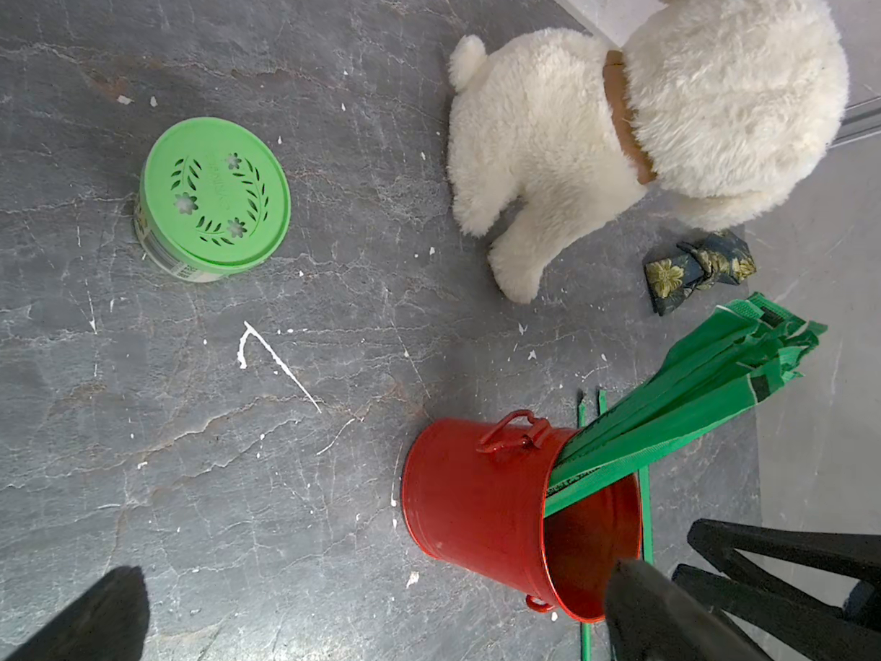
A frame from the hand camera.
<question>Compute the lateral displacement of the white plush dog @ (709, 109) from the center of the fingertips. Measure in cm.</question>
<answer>Roughly 18.5 cm to the right for the white plush dog @ (709, 109).</answer>
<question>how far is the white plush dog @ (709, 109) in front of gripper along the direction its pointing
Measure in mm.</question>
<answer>About 229 mm, forward only.</answer>
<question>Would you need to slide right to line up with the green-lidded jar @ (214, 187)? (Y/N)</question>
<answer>N</answer>
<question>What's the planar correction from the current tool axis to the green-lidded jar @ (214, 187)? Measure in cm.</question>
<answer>The in-plane displacement from the gripper axis to the green-lidded jar @ (214, 187) amounts to 7.5 cm to the left and 4.0 cm up.</answer>
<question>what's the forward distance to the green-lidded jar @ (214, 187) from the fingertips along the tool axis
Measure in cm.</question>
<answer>16.3 cm or so.</answer>
